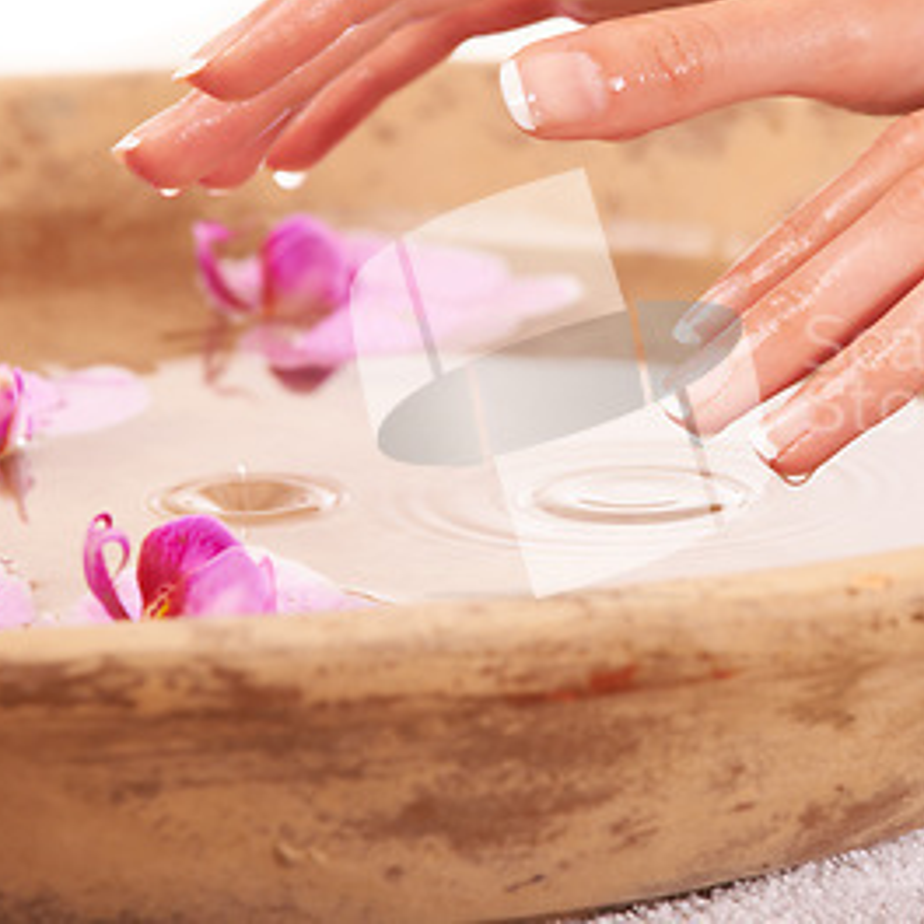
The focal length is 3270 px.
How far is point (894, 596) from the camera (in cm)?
33.5
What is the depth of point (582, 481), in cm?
44.2
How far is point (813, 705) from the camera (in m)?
0.345
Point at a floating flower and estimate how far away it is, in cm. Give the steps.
Pixel: (376, 302)
Endpoints: (204, 288), (575, 299)
Apparent size = sqrt((575 - 204)**2 + (299 - 288)**2) = 371 px
Real size ~ 6.0 cm
Depth = focal length * real size / apparent size = 3270 * 6.0 / 371 = 52.9 cm
